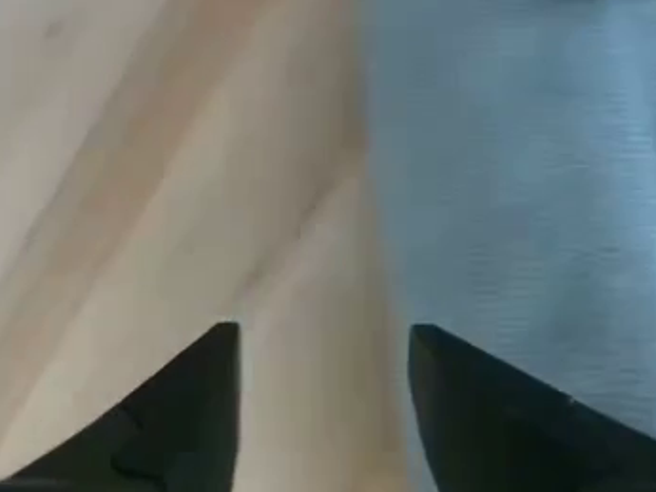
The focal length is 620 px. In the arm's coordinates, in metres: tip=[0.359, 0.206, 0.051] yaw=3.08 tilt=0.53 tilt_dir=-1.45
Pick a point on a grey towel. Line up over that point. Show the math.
Grey towel: pixel (599, 124)
Where the gripper would land: (347, 351)
Error right in the picture ~ 0.058 m
Error up in the picture ~ 0.051 m
Picture right, in the arm's axes = (cos(yaw), sin(yaw)) = (cos(3.08), sin(3.08)) = (-0.998, 0.062)
Picture up, in the arm's axes = (-sin(yaw), cos(yaw)) = (-0.062, -0.998)
Move = error right * picture right + error up * picture up = 0.058 * (-0.998, 0.062) + 0.051 * (-0.062, -0.998) = (-0.061, -0.047) m
New position = tip + move = (0.359, 0.206) + (-0.061, -0.047) = (0.298, 0.159) m
Distance to move = sqrt((-0.061)**2 + (-0.047)**2) = 0.077 m
Lined up already (within 0.02 m)? 0.077 >= 0.02, so no
